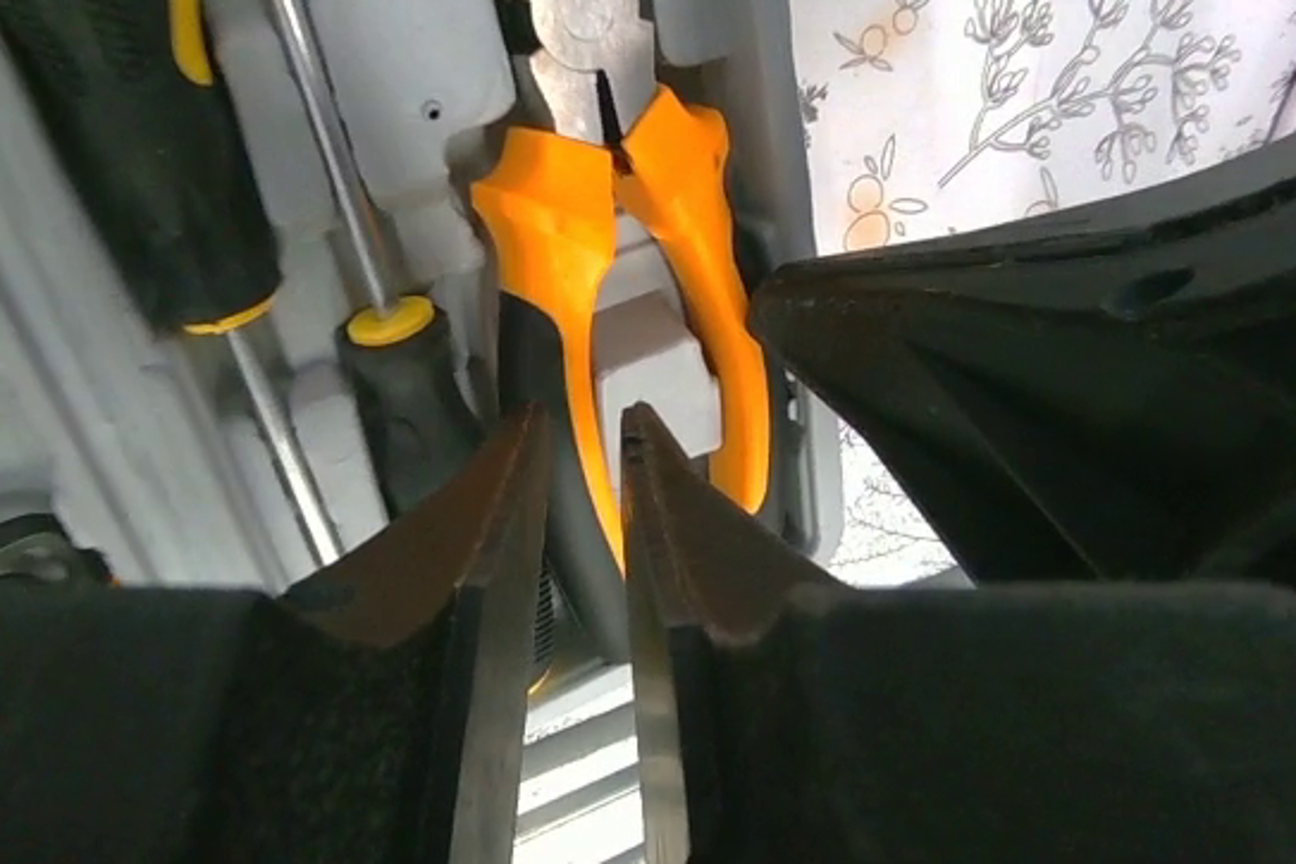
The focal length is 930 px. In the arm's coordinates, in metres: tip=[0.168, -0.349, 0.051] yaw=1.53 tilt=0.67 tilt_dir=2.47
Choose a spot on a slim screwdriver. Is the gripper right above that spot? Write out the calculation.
Slim screwdriver: pixel (311, 103)
Spot straight below the gripper: (554, 397)
Offset right in the image ≈ -0.034 m
Offset up in the image ≈ 0.049 m
Image right, in the arm's axes = (cos(yaw), sin(yaw)) = (cos(1.53), sin(1.53)) = (0.041, 0.999)
Image up, in the arm's axes = (-sin(yaw), cos(yaw)) = (-0.999, 0.041)
Move = offset right × image right + offset up × image up = -0.034 × (0.041, 0.999) + 0.049 × (-0.999, 0.041) = (-0.050, -0.032) m
Target = tip + move = (0.168, -0.349) + (-0.050, -0.032) = (0.118, -0.381) m
Distance to move = √((-0.050)² + (-0.032)²) = 0.059 m
Lined up (within 0.02 m)? 0.059 ≥ 0.02, so no
